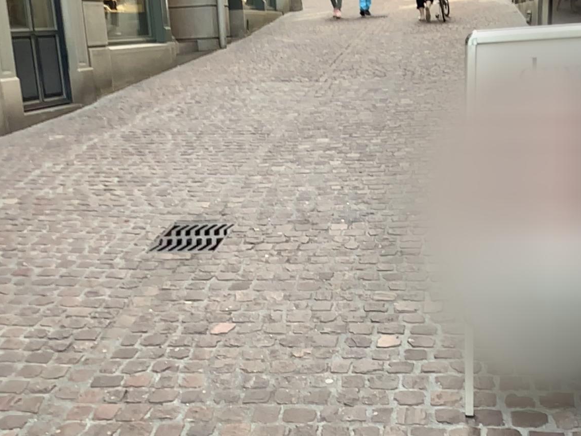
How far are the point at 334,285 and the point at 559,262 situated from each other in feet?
4.25

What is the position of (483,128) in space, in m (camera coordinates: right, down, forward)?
(0.58, -0.27, 2.47)

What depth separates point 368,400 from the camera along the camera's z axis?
8.60 ft

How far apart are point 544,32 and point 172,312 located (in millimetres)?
1843

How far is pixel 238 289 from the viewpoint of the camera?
3.58m

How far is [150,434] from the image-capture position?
2.53 metres

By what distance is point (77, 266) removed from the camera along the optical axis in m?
3.98

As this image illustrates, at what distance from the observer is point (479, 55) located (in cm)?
249

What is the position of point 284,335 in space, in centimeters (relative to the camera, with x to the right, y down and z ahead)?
(-2, 45, 312)

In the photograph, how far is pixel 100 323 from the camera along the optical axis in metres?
3.34

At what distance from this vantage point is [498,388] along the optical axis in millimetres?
2611

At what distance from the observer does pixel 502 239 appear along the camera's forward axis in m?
2.46

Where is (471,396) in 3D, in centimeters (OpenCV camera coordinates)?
(58, 57, 259)

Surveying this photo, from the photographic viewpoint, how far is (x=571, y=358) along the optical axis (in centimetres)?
274
